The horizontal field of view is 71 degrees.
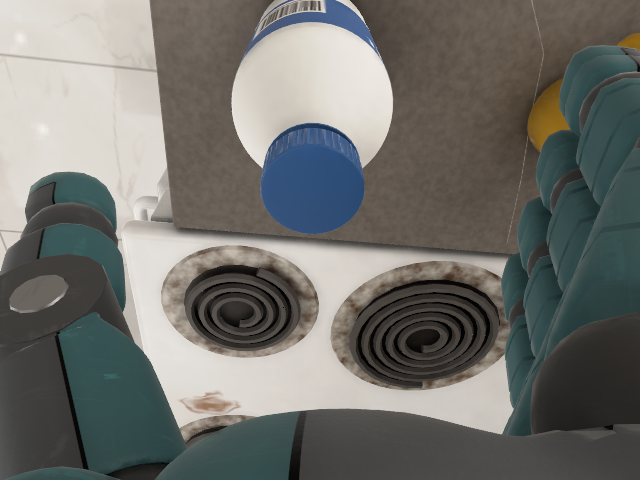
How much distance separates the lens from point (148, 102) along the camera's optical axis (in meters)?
1.30

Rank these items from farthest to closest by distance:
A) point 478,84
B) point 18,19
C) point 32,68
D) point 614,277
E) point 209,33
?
point 32,68, point 18,19, point 478,84, point 209,33, point 614,277

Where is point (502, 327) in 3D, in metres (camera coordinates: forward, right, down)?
(0.553, 0.226, 0.108)

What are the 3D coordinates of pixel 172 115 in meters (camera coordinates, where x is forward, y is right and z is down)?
(0.387, -0.128, -0.108)

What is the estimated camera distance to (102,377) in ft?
0.30

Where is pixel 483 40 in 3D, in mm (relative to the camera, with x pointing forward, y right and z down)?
(354, 129, -158)

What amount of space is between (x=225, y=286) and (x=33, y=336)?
39.5cm

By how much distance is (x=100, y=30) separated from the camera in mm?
1183

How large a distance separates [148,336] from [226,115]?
12.28 inches

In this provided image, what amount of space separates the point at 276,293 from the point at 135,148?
1088 mm

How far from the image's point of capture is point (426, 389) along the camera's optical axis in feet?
2.05

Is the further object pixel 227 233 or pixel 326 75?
pixel 227 233

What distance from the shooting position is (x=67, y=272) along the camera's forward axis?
0.12 m

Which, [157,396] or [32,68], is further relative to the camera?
[32,68]

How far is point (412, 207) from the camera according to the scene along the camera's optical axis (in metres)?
0.45

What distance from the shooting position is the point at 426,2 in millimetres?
337

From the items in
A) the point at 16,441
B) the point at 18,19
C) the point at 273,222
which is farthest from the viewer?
the point at 18,19

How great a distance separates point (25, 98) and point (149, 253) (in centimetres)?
113.3

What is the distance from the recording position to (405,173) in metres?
0.42

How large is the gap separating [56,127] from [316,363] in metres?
1.20

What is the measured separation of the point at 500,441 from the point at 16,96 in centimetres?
158.9

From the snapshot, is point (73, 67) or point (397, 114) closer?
point (397, 114)

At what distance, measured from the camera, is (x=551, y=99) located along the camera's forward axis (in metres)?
0.36
